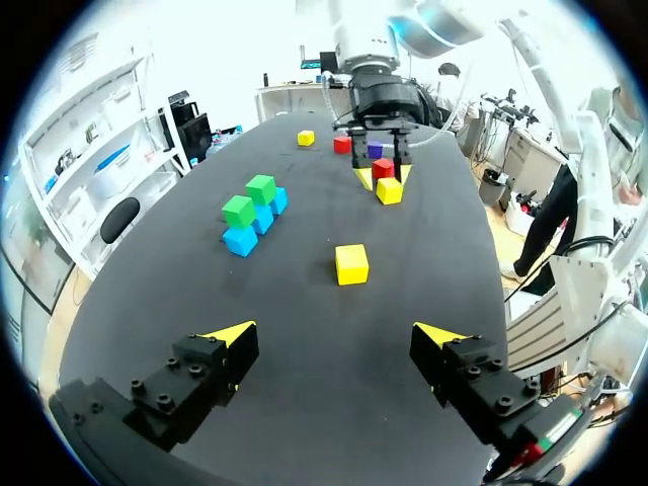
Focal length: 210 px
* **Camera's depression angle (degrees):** 48
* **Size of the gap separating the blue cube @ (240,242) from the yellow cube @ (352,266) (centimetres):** 10.5
